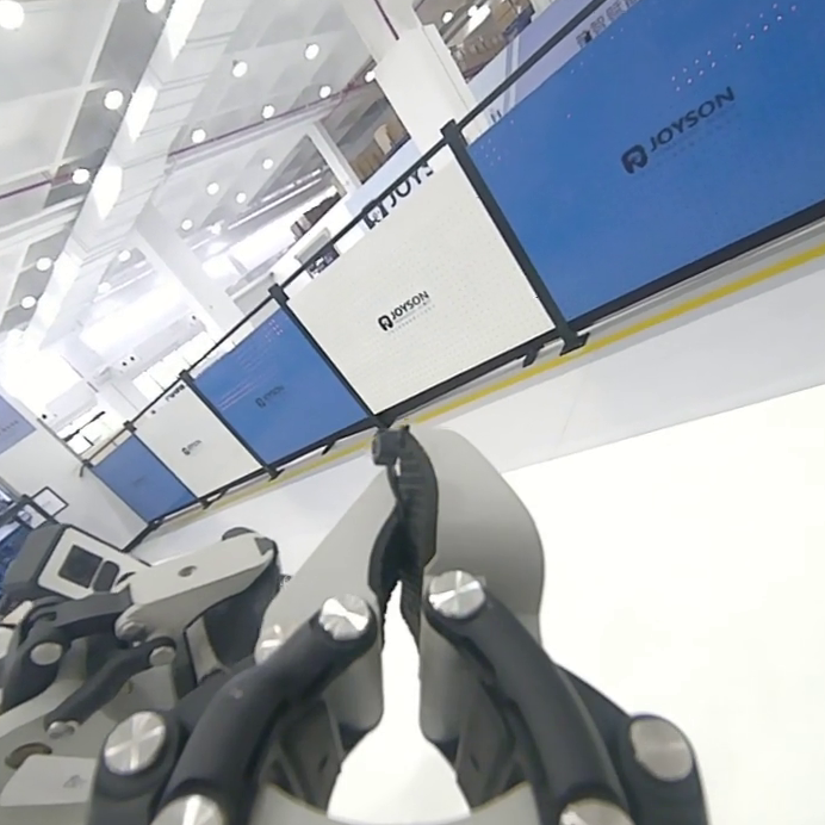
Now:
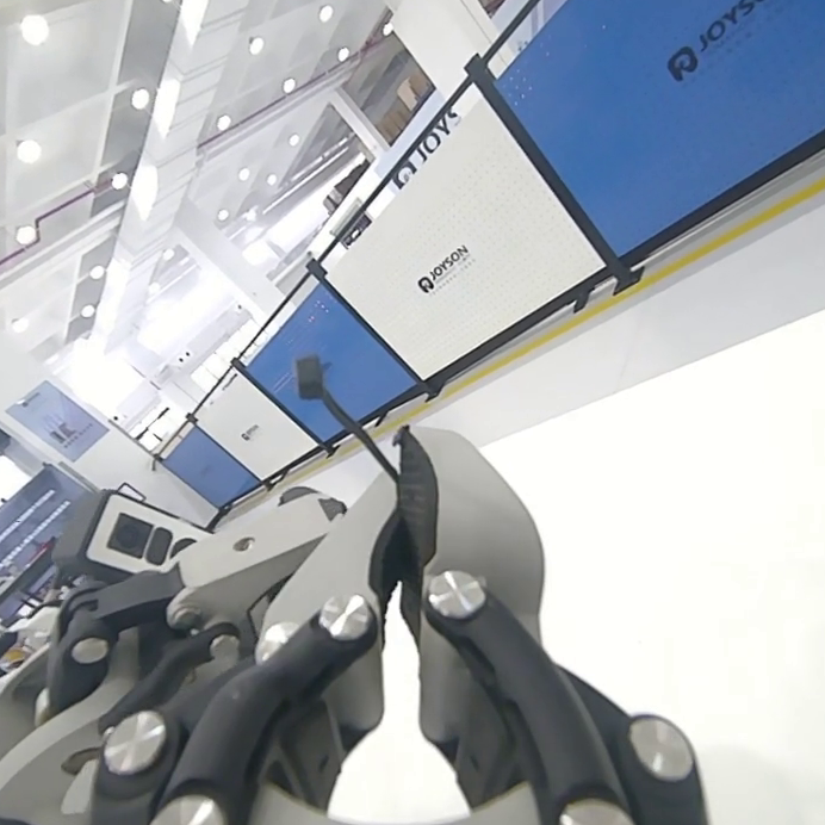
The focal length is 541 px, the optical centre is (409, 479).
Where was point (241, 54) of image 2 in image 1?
[223, 74]
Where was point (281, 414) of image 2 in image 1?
[226, 431]
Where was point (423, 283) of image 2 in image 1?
[383, 320]
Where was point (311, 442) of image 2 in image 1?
[254, 464]
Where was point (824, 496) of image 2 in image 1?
[737, 578]
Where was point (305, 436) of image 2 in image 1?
[249, 457]
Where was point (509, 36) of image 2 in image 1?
[484, 108]
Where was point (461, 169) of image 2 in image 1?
[430, 220]
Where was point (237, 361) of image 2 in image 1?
[186, 373]
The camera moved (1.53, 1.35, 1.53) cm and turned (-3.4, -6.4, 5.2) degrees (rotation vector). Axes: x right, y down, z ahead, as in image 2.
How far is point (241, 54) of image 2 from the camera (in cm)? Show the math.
In image 1: (223, 74)
Lens distortion: too large to triangulate
Depth ≈ 682.4 cm
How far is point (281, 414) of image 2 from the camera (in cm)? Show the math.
In image 1: (226, 431)
Lens distortion: small
Corrected for the turn = (226, 431) rotated by (3.4, 6.4, -5.2) degrees = (285, 414)
Disparity in x = 285 − 281 = 4 px, too small to triangulate
Depth ≈ 396.0 cm
